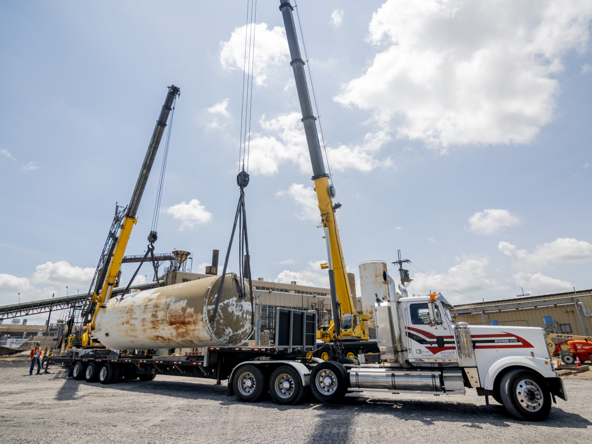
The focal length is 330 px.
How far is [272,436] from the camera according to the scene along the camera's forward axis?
5993 mm

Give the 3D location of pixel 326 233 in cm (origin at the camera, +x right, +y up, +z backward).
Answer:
(140, -54, -1537)

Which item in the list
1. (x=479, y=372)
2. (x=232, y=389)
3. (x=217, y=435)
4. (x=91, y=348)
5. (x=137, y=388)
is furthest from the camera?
(x=91, y=348)

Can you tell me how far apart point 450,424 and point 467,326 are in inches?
97.0

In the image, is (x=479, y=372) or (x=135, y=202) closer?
(x=479, y=372)

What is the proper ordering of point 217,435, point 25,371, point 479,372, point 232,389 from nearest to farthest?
point 217,435 < point 479,372 < point 232,389 < point 25,371

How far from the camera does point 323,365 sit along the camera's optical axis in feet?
29.6

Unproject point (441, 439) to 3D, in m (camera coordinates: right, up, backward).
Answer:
(2.50, -3.74, -5.73)

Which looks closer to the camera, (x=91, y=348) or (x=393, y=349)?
(x=393, y=349)

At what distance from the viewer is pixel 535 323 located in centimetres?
2553

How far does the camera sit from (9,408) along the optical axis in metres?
8.60

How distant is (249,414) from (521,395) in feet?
19.7

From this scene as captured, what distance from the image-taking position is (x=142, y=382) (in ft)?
49.2

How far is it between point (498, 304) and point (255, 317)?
22.8 meters

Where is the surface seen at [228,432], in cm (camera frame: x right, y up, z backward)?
(-127, -397, -630)

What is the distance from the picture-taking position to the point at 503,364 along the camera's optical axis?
7346 millimetres

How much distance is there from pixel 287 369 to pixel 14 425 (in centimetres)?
602

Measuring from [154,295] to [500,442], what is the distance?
11.7 m

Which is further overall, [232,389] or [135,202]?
[135,202]

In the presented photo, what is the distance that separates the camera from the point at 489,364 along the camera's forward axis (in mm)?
7803

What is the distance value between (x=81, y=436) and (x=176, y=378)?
11438 millimetres

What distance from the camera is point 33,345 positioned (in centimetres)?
4276

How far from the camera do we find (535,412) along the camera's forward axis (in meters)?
6.83
